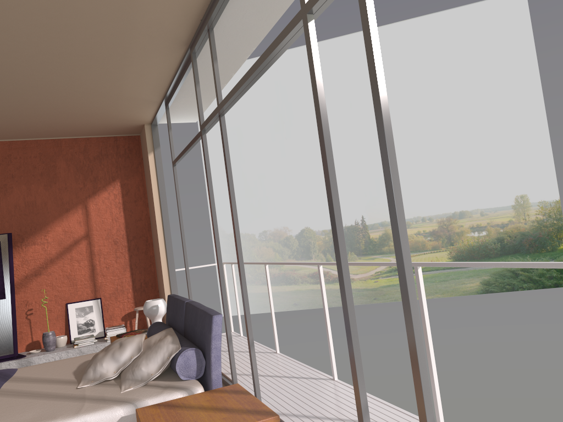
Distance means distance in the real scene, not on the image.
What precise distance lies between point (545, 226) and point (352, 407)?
20096 mm

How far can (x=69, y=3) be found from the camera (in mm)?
3406

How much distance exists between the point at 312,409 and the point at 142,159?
4.98 m

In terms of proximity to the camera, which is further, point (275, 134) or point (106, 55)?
point (275, 134)

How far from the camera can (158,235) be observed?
6756 mm

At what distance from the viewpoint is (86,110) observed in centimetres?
587

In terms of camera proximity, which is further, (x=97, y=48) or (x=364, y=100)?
(x=364, y=100)

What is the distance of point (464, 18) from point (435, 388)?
870 inches

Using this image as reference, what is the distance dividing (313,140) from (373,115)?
3.06 m

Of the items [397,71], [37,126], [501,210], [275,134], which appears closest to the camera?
[37,126]

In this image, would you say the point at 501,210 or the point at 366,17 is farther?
the point at 501,210

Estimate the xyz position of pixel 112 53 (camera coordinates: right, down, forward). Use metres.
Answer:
(-1.50, -1.40, 4.34)

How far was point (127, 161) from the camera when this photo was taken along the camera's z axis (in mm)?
7261

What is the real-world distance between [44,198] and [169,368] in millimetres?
4518

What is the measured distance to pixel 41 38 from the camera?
12.7 ft

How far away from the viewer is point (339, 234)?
7.38 ft

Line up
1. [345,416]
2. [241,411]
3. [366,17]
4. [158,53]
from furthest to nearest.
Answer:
[158,53] → [345,416] → [241,411] → [366,17]

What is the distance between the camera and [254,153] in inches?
961

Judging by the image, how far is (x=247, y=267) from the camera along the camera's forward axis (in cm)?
2445

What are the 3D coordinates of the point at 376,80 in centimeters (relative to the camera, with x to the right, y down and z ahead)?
(37, -51, 190)

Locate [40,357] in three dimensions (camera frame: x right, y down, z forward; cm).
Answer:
(-300, 183, 607)

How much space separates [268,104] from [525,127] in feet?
38.4

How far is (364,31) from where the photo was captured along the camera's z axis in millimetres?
1942
